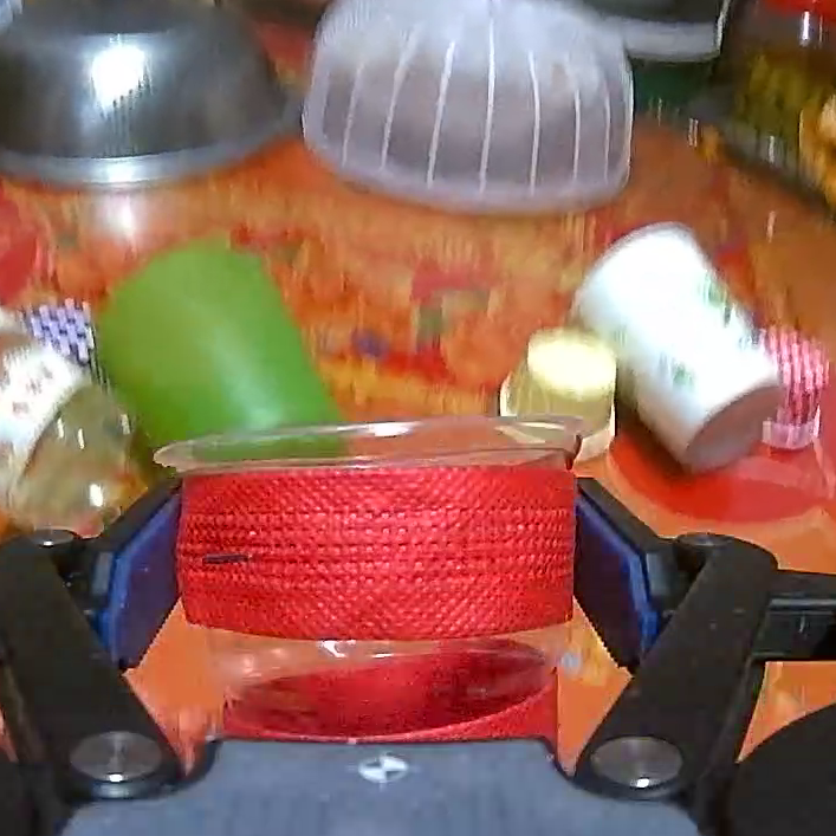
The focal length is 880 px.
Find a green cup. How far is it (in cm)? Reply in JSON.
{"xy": [200, 344], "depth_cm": 28.0}
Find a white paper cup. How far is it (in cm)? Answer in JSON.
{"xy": [700, 382], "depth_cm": 31.7}
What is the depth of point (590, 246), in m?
0.496
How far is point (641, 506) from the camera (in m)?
0.327
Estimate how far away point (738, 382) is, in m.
0.312
